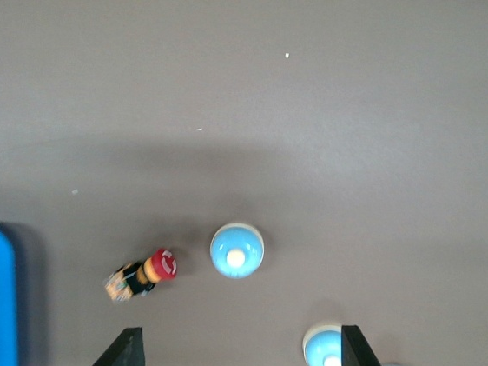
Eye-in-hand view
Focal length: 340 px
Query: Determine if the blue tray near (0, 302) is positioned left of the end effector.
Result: Yes.
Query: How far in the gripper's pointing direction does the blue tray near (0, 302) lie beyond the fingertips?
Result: About 0.257 meters along the axis.
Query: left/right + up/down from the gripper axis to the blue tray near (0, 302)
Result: Go 0.325 meters left and 0.088 meters down.
